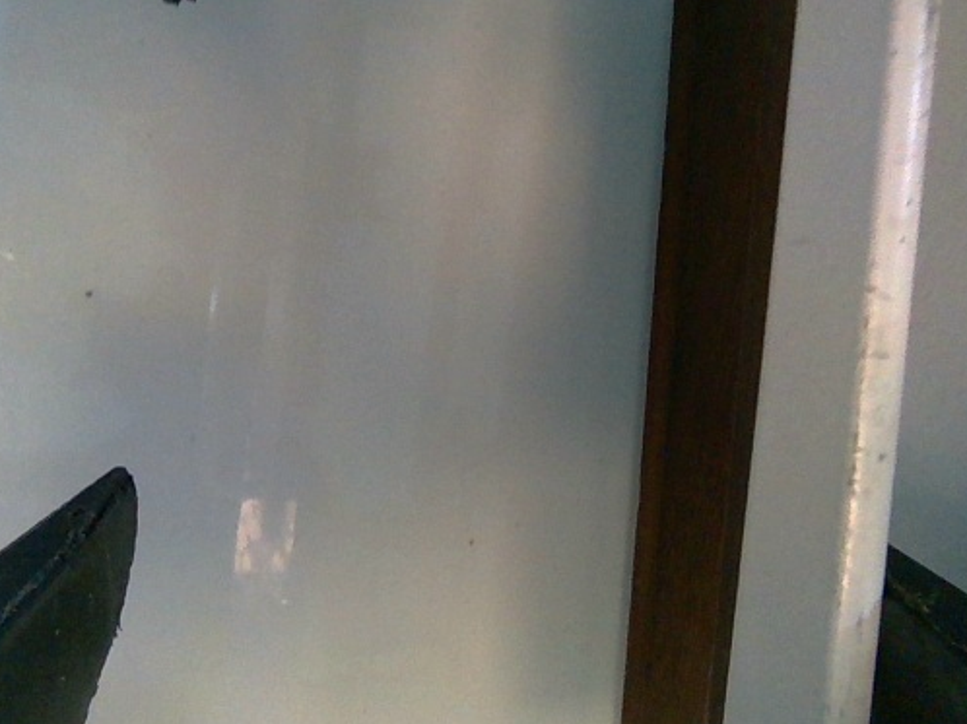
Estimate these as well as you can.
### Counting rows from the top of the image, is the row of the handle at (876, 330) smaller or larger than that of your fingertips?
Smaller

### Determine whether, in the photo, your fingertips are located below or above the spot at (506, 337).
Below

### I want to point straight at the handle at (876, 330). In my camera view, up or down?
Up

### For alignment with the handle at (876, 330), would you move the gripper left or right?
Right

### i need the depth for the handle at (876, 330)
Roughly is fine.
72 mm

